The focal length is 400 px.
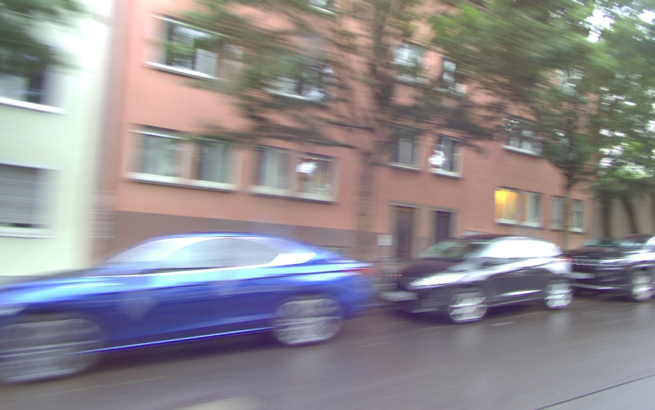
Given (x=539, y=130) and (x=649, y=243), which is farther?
(x=539, y=130)

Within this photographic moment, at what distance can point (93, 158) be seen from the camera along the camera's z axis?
9.99 m

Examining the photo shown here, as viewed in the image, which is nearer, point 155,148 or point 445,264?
point 445,264

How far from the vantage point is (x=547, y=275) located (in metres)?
7.63

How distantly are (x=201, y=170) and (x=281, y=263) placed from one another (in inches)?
457

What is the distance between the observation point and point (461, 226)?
48.2 feet

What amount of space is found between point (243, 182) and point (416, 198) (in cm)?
610

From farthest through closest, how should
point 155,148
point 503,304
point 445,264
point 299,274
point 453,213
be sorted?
point 453,213
point 155,148
point 503,304
point 445,264
point 299,274

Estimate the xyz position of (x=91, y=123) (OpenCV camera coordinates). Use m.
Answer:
(-5.81, -1.92, 10.02)

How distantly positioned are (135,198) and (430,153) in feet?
31.9

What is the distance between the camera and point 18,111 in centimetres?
930

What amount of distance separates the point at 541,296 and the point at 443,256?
2210mm

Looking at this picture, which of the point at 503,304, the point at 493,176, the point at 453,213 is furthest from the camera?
the point at 493,176

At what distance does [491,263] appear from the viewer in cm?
667

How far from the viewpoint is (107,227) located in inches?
395

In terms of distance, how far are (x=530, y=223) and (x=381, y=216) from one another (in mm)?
7172

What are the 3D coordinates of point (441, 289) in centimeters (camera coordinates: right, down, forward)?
(186, 131, 630)

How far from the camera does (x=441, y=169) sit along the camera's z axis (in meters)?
14.6

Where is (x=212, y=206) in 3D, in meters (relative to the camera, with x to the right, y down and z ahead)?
(-3.18, 0.03, 11.10)

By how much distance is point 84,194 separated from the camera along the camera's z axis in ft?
32.4

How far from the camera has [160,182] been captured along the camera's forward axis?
1059 cm

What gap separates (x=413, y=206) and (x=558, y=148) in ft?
15.6

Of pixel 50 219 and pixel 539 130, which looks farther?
pixel 539 130
